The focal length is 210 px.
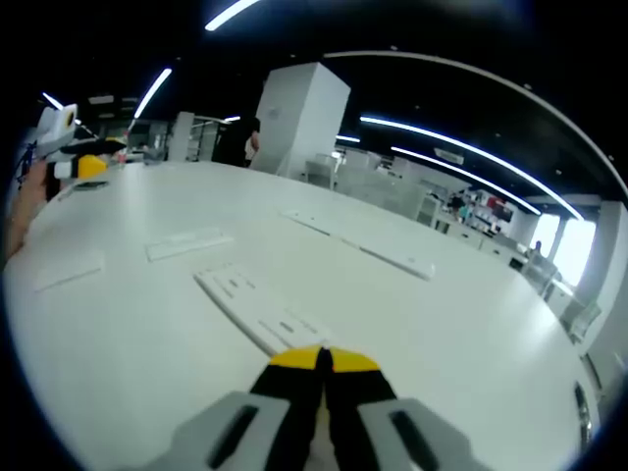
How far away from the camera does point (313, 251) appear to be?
0.26m

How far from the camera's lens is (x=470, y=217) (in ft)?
13.19

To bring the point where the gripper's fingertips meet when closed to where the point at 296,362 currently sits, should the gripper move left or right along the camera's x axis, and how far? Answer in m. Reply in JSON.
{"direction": "left", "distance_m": 0.023}

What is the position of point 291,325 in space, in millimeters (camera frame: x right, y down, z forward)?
(-21, 53, 139)

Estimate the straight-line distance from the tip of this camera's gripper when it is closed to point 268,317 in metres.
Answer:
0.05

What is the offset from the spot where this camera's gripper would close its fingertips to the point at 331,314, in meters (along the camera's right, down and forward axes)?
(-0.004, -0.004, 0.033)

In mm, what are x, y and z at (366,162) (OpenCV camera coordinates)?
(494, -981, 2102)

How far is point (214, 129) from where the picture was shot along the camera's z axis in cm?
455.5

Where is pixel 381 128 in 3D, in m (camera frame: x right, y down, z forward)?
(1.444, -2.993, 4.235)

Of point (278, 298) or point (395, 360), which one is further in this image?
point (278, 298)

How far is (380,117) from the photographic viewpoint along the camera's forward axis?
372.8 centimetres

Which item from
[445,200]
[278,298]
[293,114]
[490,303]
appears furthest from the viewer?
[445,200]

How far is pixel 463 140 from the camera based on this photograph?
9.966 feet

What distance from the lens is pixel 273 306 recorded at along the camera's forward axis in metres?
0.15

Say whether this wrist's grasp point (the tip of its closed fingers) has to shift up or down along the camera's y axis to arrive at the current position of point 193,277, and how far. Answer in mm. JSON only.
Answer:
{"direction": "up", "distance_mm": 32}

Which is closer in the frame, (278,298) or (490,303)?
(278,298)

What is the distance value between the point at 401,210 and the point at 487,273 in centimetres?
63.2

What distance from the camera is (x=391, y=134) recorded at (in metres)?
4.25

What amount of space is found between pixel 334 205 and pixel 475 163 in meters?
5.00

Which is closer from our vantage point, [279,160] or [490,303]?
[490,303]

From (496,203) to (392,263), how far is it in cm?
526.9

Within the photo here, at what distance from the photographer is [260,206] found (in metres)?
0.41

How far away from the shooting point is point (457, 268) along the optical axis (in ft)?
1.14

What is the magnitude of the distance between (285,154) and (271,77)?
4.976 feet

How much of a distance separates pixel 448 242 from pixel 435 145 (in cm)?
472.5

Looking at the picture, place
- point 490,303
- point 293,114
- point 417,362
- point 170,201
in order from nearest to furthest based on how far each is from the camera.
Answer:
point 417,362, point 490,303, point 170,201, point 293,114

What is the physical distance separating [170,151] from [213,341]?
5.67 m
